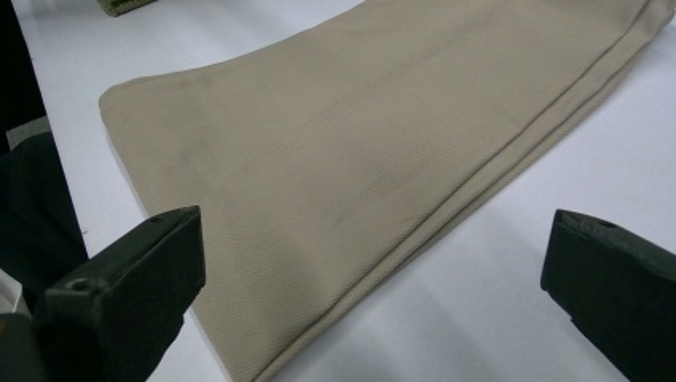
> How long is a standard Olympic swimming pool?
50 metres
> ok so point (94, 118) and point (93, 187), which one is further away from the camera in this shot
point (94, 118)
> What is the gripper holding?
Nothing, its jaws are open.
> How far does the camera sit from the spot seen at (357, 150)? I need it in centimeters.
17.2 cm
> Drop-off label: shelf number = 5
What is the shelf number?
The shelf number is 5.
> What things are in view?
A folded tan cloth on a white table, two black gripper jaws, part of a green object at the top edge, and dark items off to the left.
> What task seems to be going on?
The robot seems to be handling or folding a piece of cloth on a table.
